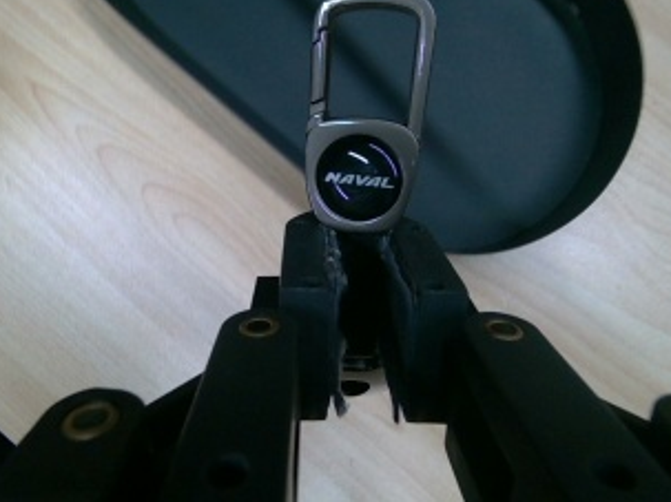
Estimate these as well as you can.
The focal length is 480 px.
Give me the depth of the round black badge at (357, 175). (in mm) Around 80 mm.
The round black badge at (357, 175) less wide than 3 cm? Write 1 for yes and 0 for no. 1
